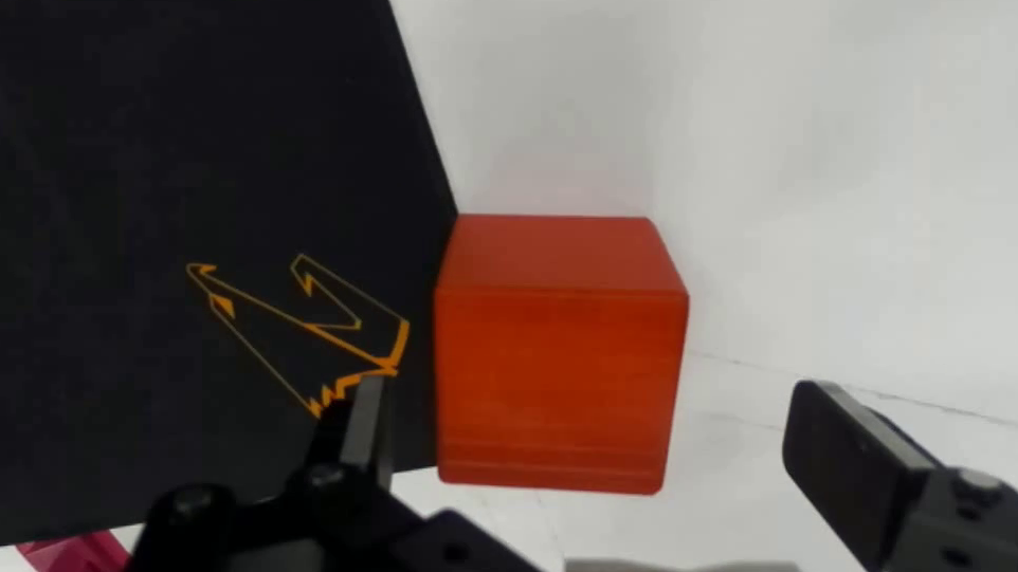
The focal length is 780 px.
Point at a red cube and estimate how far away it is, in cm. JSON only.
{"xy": [560, 388], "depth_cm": 16.3}
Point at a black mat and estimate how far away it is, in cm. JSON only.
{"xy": [96, 199], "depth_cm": 21.9}
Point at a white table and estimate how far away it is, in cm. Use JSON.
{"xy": [889, 146], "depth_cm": 18.7}
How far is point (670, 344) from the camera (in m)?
0.155
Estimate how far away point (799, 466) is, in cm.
16.0
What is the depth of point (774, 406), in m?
0.224
